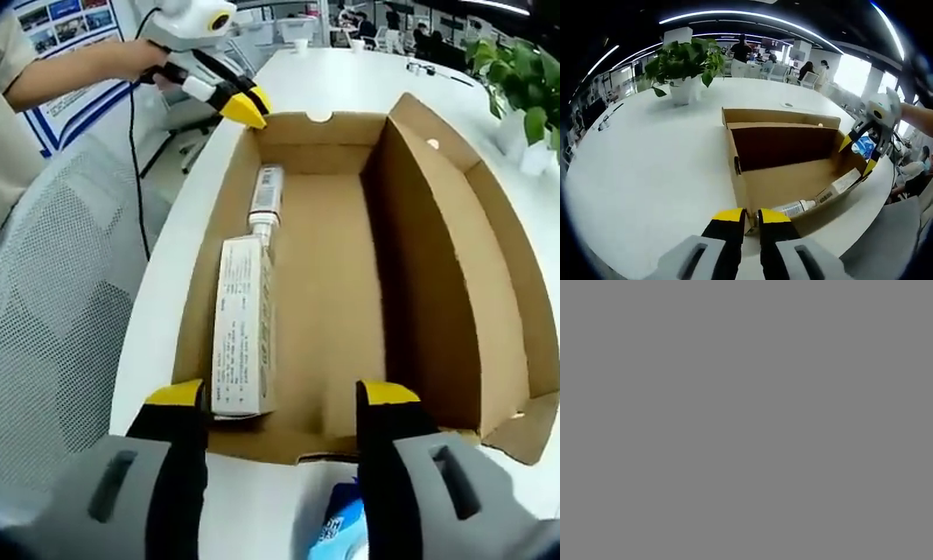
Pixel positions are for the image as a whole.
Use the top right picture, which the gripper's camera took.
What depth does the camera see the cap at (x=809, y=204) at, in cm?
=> roughly 18.4 centimeters
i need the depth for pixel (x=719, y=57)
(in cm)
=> roughly 38.2 centimeters
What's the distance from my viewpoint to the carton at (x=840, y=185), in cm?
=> roughly 17.5 centimeters
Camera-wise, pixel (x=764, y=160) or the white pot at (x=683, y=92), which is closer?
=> pixel (x=764, y=160)
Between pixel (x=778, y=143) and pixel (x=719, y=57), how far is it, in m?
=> roughly 0.432 meters
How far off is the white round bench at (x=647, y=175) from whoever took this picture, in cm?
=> roughly 20.1 centimeters
